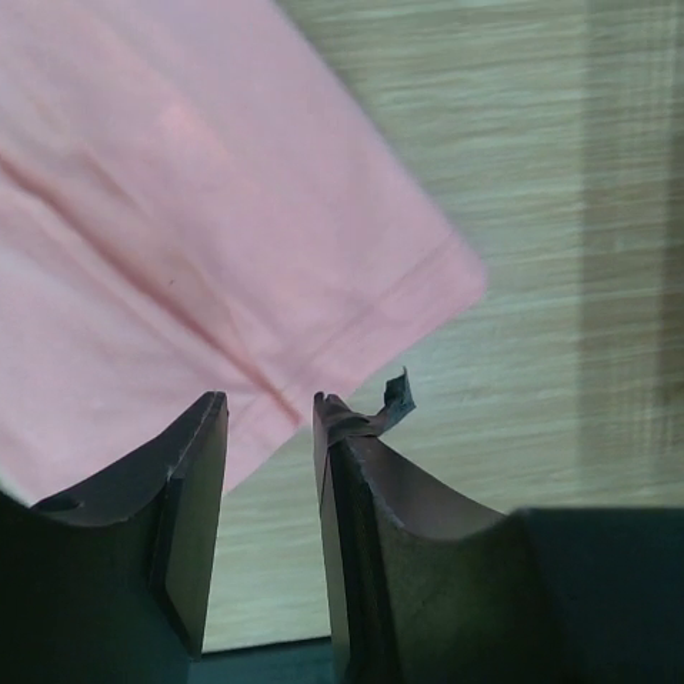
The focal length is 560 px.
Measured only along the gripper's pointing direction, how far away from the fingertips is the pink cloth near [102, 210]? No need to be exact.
5 inches.

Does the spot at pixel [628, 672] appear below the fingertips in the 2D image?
Yes.

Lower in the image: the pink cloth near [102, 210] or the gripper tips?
The gripper tips.

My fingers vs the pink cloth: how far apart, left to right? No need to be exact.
3 inches to the left.

